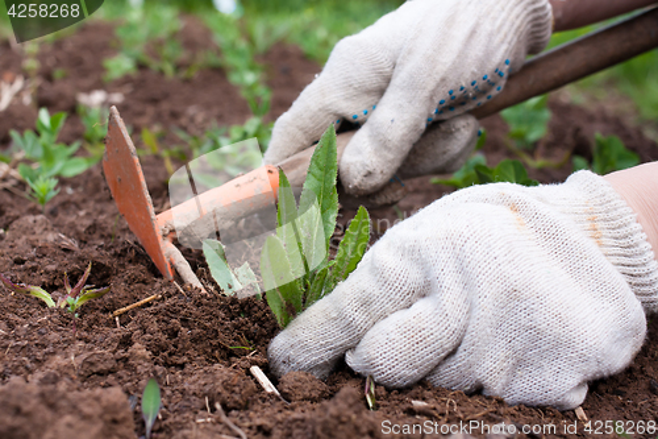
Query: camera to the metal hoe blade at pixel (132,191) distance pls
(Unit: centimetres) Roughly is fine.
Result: 32 centimetres.
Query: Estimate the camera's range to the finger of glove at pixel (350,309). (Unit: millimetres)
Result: 290 millimetres.
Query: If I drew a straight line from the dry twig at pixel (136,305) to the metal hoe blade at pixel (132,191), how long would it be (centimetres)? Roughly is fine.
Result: 6 centimetres.
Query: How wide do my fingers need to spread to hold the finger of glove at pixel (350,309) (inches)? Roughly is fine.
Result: 1 inch.
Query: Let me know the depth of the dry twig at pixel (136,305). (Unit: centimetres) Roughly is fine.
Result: 31 centimetres.
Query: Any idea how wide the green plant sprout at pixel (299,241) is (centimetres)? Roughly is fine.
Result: 7 centimetres.
